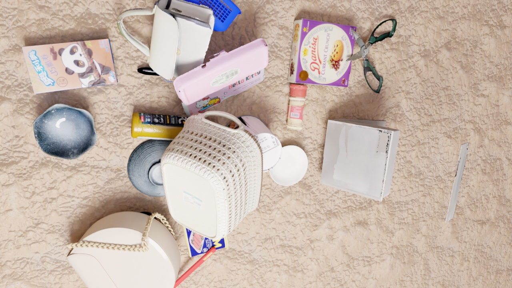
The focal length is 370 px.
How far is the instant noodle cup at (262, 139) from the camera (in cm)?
82.0
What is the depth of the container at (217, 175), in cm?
73.7
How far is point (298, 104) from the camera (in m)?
0.855
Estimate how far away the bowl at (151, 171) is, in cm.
79.7
